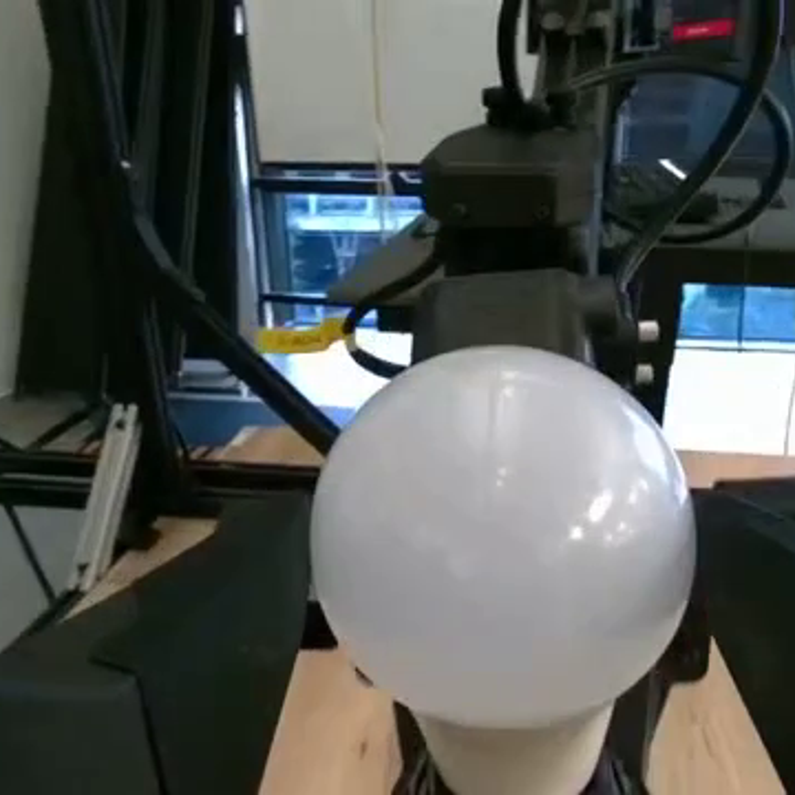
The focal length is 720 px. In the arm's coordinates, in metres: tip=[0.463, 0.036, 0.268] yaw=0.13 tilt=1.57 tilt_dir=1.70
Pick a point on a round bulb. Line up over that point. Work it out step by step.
Round bulb: at (506, 526)
Where the gripper would land: (497, 740)
Gap right in the image ≈ -0.002 m
Gap up in the image ≈ -0.013 m, after correcting for the viewing angle (in raw pixels, the point is above the landing spot)
Image right, in the arm's axes = (cos(yaw), sin(yaw)) = (cos(0.13), sin(0.13)) = (0.992, 0.130)
Image up, in the arm's axes = (-sin(yaw), cos(yaw)) = (-0.130, 0.992)
Move = gap right * image right + gap up * image up = -0.002 * (0.992, 0.130) + (-0.013) * (-0.130, 0.992) = (0.000, -0.013) m
Target = tip + move = (0.463, 0.036) + (0.000, -0.013) = (0.463, 0.023) m
Distance to move = sqrt(0.000^2 + (-0.013)^2) = 0.013 m
Lined up to begin with (within 0.02 m)? 0.013 < 0.02, so yes
